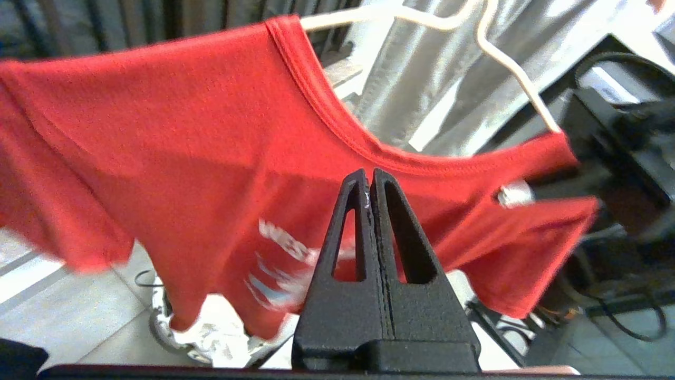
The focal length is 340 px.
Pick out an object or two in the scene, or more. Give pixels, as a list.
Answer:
- raised shoulder (169, 69)

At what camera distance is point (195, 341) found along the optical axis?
793 mm
